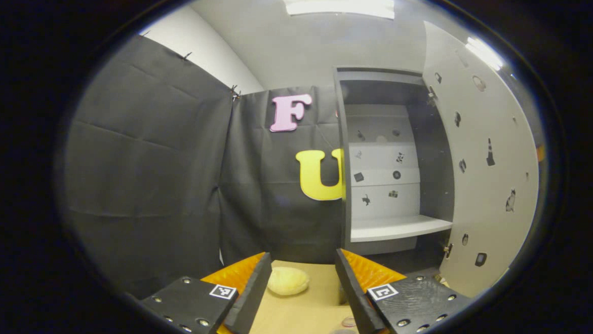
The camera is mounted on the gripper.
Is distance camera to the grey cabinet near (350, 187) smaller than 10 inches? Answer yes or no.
no

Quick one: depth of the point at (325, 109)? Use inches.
42.0 inches

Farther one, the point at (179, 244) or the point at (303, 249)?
the point at (303, 249)

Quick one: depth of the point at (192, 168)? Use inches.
32.1 inches

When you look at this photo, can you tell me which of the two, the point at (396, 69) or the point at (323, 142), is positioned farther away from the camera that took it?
the point at (323, 142)

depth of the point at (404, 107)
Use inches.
27.2 inches

